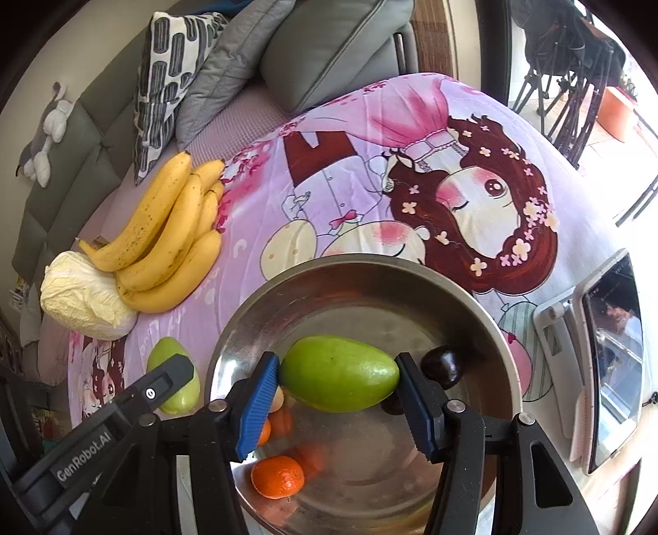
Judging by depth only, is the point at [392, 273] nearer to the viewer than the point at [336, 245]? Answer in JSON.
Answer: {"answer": true}
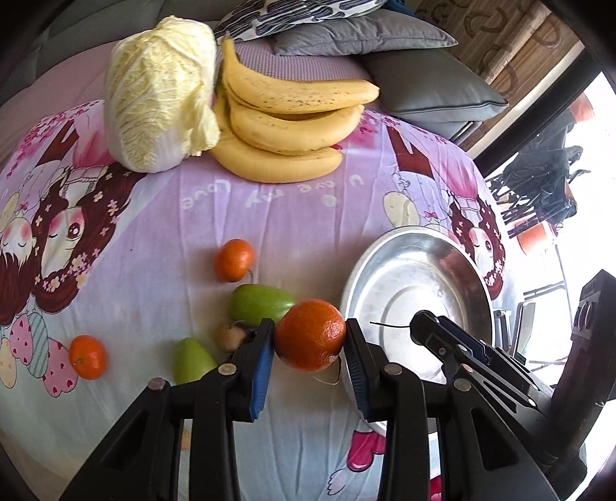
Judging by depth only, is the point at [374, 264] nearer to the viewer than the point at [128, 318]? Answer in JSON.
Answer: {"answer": false}
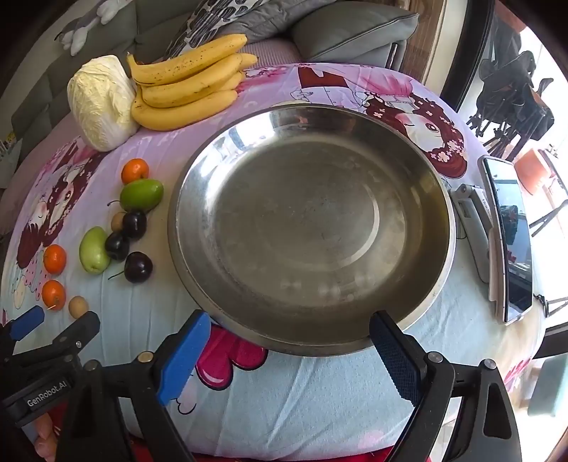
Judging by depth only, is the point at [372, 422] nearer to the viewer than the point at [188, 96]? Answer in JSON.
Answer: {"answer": true}
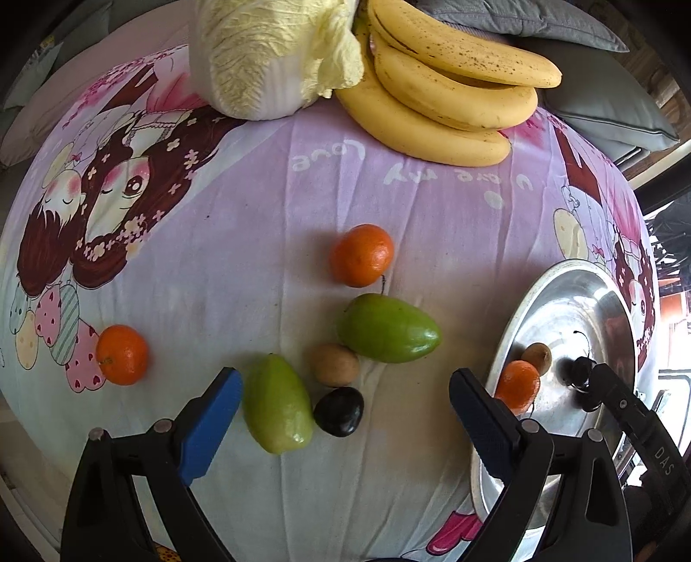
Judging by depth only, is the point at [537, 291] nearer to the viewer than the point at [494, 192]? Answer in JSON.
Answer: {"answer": true}
